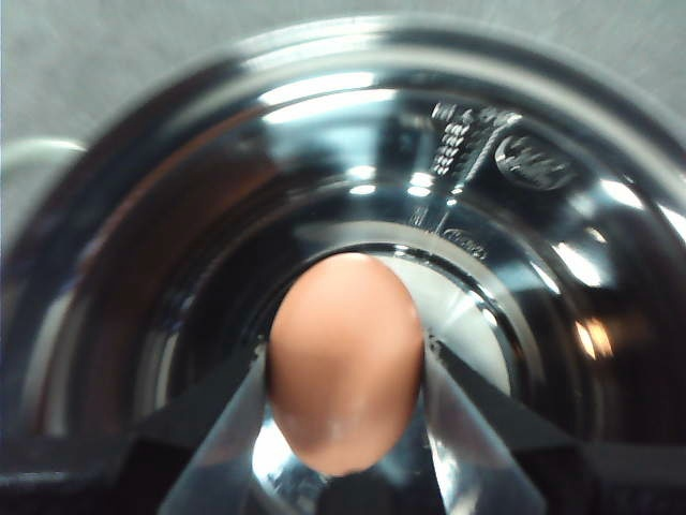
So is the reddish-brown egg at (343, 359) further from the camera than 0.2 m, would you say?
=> No
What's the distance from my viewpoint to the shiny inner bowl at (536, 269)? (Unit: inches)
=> 8.1 in
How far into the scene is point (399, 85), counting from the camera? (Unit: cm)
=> 16.1 cm
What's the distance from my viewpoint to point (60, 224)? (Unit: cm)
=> 14.0 cm
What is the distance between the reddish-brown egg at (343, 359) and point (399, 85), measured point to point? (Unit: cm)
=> 9.7 cm
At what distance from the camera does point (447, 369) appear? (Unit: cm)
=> 11.1 cm
